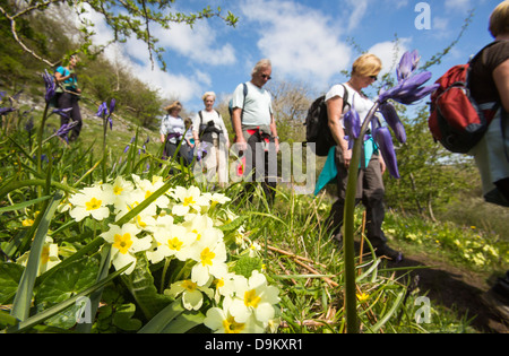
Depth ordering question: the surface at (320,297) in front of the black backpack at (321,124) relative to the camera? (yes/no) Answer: Yes
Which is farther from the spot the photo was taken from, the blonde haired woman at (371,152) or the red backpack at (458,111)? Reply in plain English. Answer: The blonde haired woman, it's more distant.
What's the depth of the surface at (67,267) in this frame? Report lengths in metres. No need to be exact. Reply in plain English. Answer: Its depth is about 0.7m.
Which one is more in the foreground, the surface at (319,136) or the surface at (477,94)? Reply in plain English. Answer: Looks like the surface at (477,94).
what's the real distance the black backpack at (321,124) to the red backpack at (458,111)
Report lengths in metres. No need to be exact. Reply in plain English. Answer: Best guess: 0.9m.
